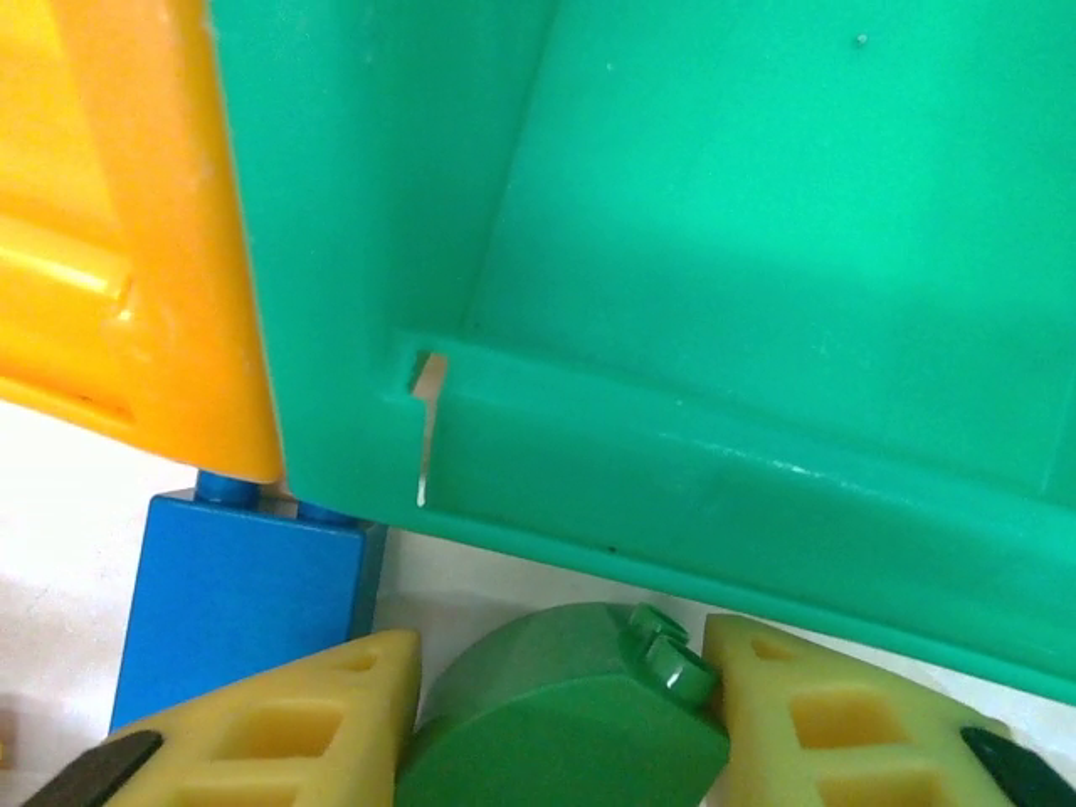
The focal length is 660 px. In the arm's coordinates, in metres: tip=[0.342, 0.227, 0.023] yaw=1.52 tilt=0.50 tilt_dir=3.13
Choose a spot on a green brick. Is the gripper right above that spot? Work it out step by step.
Green brick: pixel (557, 740)
Going straight down, the gripper lands at: (542, 660)
Gap right in the picture ~ 0.002 m
Gap up in the picture ~ -0.004 m
Picture right, in the arm's axes = (cos(yaw), sin(yaw)) = (cos(1.52), sin(1.52)) = (0.051, 0.999)
Picture up, in the arm's axes = (-sin(yaw), cos(yaw)) = (-0.999, 0.051)
Move = gap right * picture right + gap up * picture up = 0.002 * (0.051, 0.999) + (-0.004) * (-0.999, 0.051) = (0.004, 0.002) m
Target = tip + move = (0.342, 0.227) + (0.004, 0.002) = (0.346, 0.229) m
Distance to move = sqrt(0.004**2 + 0.002**2) = 0.004 m
Lined up (within 0.02 m)? 0.004 < 0.02, so yes
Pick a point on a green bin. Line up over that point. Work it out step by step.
Green bin: pixel (757, 253)
Going straight down, the gripper lands at: (542, 660)
Gap right in the picture ~ 0.035 m
Gap up in the picture ~ 0.061 m
Picture right, in the arm's axes = (cos(yaw), sin(yaw)) = (cos(1.52), sin(1.52)) = (0.051, 0.999)
Picture up, in the arm's axes = (-sin(yaw), cos(yaw)) = (-0.999, 0.051)
Move = gap right * picture right + gap up * picture up = 0.035 * (0.051, 0.999) + 0.061 * (-0.999, 0.051) = (-0.059, 0.038) m
Target = tip + move = (0.342, 0.227) + (-0.059, 0.038) = (0.283, 0.265) m
Distance to move = sqrt((-0.059)**2 + 0.038**2) = 0.070 m
Lined up to begin with (within 0.02 m)? 0.070 >= 0.02, so no
